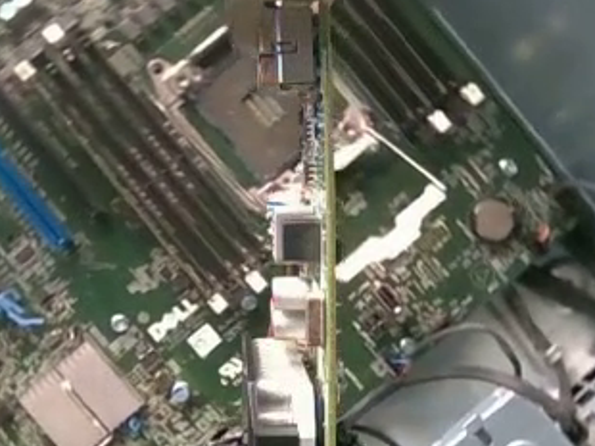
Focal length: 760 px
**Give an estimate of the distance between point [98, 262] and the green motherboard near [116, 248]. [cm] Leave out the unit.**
1.1

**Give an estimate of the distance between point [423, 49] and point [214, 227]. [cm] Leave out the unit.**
13.4

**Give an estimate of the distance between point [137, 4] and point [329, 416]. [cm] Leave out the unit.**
28.3

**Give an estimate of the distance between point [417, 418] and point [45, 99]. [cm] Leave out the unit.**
24.2

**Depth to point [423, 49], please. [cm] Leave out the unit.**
37.3

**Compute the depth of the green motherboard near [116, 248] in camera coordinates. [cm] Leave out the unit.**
36.1

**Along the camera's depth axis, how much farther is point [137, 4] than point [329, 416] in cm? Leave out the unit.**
23.1

